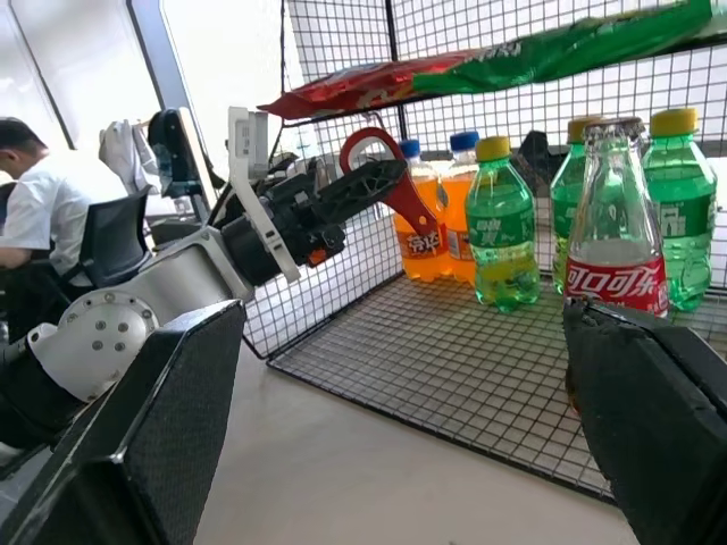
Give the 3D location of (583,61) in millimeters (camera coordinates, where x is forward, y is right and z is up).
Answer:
(224, 115, 107)

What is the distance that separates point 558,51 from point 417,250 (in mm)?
284

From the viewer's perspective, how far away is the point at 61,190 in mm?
1586

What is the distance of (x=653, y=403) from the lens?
6.7 cm

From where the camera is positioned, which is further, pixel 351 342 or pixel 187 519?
pixel 351 342

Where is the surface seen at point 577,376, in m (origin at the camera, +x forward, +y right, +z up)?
(0.092, 0.046, -0.022)

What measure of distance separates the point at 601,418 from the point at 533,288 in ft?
1.138

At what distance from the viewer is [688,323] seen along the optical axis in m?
0.344

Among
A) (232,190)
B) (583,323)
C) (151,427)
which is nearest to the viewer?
(151,427)

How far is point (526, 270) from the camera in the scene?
0.396 meters

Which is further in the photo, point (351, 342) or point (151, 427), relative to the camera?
point (351, 342)

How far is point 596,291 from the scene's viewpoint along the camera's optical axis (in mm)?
245

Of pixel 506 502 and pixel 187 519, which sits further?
pixel 506 502

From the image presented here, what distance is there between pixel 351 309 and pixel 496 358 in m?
0.180

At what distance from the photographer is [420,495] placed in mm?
258

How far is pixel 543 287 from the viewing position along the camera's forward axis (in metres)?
0.443

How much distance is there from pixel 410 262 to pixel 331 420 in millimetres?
233

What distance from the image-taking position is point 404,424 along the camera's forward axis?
1.029 feet

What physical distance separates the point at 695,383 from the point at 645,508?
0.073 feet

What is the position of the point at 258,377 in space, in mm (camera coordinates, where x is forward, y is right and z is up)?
(409, -90, -96)

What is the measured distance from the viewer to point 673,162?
1.061 feet

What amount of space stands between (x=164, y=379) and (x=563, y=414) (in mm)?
288

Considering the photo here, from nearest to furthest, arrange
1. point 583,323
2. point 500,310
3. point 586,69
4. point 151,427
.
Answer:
point 151,427
point 583,323
point 586,69
point 500,310
